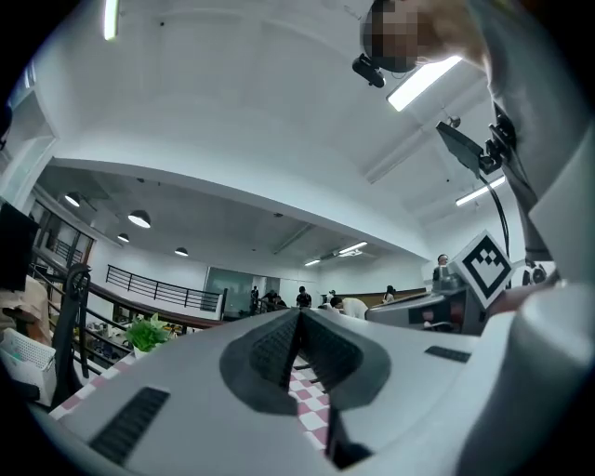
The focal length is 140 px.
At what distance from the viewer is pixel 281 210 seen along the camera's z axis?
1.554 m

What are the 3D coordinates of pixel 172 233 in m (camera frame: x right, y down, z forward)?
(-5.466, -0.214, 4.876)

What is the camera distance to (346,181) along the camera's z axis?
86.04 inches

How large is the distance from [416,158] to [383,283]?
425.1cm

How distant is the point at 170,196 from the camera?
3236mm

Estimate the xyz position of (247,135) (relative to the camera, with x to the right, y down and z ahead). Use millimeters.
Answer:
(-683, -1391, 1573)

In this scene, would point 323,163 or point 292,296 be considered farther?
point 292,296

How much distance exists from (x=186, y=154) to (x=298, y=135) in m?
1.711

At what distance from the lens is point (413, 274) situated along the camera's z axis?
12.290ft

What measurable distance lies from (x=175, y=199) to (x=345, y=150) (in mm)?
4753

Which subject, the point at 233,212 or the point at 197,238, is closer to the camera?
the point at 233,212

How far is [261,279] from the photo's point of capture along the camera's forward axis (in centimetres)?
655.3

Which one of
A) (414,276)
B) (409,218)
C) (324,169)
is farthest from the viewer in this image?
(414,276)

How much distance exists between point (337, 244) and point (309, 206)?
4505 mm

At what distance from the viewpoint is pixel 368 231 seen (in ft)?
6.564

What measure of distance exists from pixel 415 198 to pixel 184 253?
7692 millimetres

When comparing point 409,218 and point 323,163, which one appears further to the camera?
point 409,218

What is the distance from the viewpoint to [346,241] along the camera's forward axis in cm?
541.7

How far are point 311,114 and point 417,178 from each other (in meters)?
2.532

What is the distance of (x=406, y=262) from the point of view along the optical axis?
13.315 feet

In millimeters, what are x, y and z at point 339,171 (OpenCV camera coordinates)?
(696, -1143, 2200)

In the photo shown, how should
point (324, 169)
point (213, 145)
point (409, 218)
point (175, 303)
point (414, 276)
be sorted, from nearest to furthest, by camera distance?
point (213, 145) < point (324, 169) < point (409, 218) < point (414, 276) < point (175, 303)

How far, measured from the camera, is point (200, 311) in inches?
199.54
